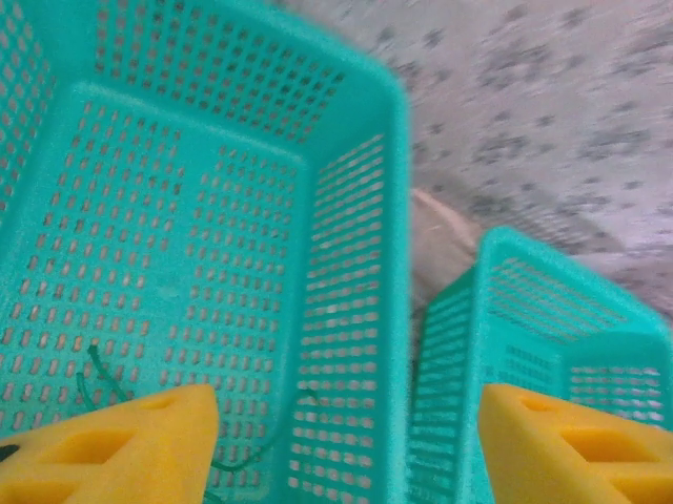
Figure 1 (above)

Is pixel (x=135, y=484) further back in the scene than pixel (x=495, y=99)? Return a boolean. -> False
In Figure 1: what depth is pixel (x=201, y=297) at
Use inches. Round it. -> Roughly 12 inches.
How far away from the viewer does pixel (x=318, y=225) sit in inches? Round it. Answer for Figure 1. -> Roughly 14 inches.
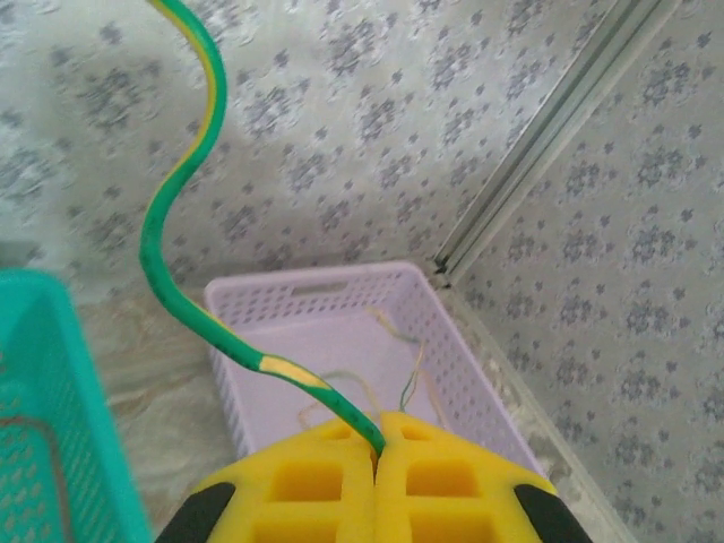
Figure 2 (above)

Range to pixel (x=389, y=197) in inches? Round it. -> Roughly 22 inches.
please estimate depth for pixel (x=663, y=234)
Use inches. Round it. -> Roughly 19 inches.
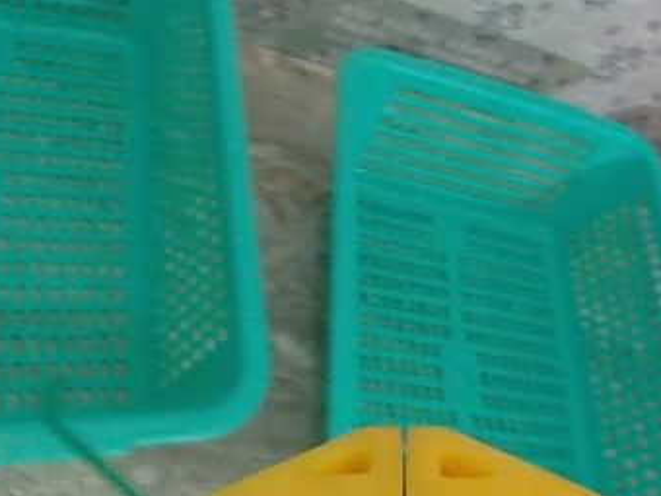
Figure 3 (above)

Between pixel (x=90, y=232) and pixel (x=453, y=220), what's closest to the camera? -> Pixel (x=90, y=232).
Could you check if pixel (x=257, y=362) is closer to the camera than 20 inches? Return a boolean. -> True
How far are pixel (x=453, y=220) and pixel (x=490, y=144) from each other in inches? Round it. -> Roughly 3 inches.
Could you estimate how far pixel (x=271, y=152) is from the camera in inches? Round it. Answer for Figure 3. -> Roughly 22 inches.
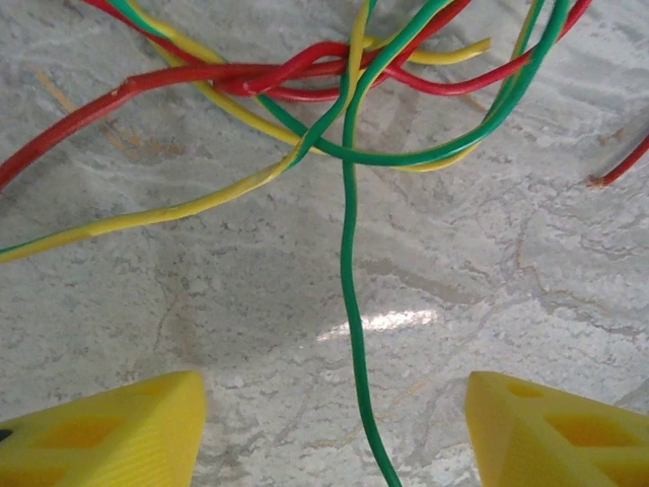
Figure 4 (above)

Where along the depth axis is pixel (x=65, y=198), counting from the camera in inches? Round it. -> Roughly 4 inches.
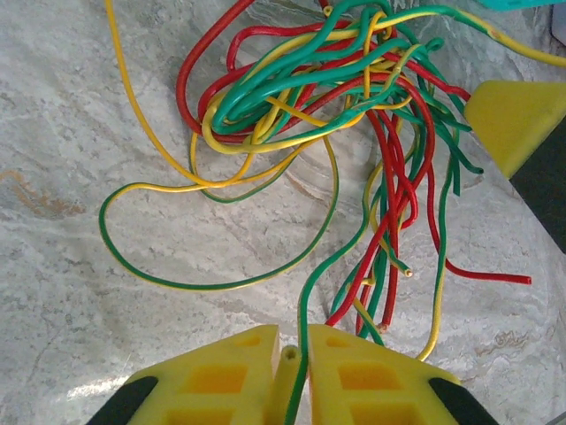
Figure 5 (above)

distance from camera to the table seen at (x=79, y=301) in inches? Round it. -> Roughly 4 inches.
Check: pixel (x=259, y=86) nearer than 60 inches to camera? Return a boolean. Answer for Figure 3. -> True
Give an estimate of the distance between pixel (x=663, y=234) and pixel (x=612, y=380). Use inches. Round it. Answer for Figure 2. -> Roughly 8 inches.
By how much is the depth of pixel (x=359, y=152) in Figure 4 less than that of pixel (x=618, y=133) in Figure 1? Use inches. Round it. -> 9 inches.
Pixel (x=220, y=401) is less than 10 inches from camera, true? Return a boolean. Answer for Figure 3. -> False
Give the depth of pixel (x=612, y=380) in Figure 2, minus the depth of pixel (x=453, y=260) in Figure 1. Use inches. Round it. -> 5 inches.
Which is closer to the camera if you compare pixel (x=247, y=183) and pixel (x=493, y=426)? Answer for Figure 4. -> Pixel (x=493, y=426).
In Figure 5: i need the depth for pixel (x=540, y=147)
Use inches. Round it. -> Roughly 4 inches.
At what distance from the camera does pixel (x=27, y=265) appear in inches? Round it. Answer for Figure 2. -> Roughly 15 inches.
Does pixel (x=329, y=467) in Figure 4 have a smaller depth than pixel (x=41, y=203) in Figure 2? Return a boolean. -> True
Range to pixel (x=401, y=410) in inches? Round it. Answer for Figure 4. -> Roughly 5 inches.
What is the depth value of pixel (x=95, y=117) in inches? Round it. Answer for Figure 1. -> Roughly 12 inches.
